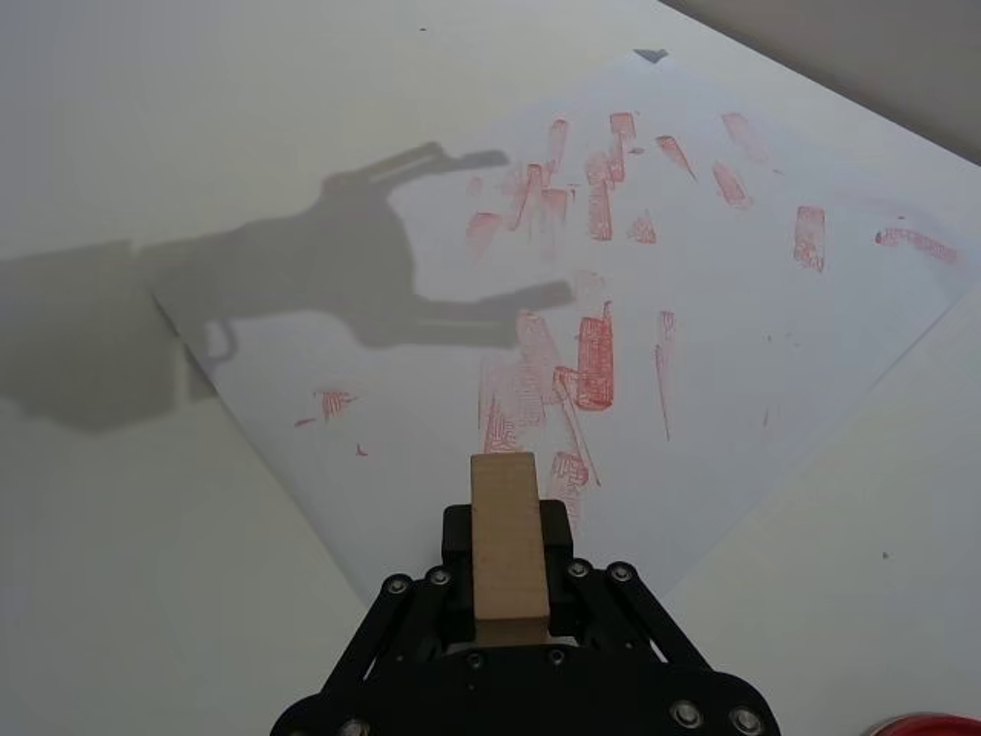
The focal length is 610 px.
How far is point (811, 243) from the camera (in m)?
0.266
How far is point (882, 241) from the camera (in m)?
0.267
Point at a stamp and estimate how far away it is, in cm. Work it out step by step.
Location: (506, 528)
Edges: (471, 550), (545, 547)
Size in pixels = sqrt((545 - 471)^2 + (550 - 547)^2) = 74 px
Physical size ≈ 1.8 cm
Depth = focal length * physical size / size in pixels = 610 * 1.8 / 74 = 14.8 cm
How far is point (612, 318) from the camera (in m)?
0.242
